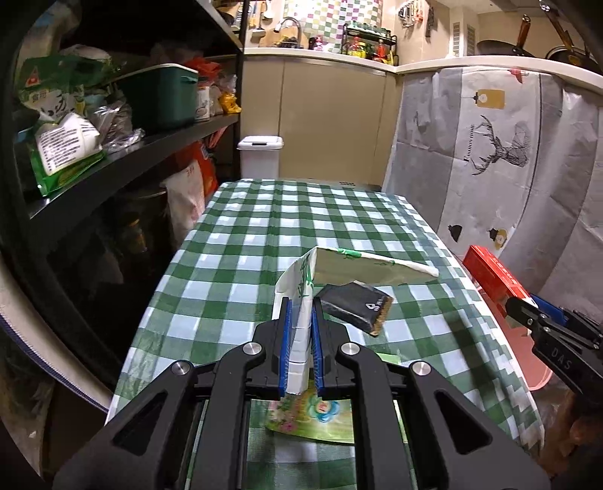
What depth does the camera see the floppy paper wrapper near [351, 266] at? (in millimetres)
115
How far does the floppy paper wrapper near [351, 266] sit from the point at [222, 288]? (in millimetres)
204
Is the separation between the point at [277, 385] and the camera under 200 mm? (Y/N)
Y.
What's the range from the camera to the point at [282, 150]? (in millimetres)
1175
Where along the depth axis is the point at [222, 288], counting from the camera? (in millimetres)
272
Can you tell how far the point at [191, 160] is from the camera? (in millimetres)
682
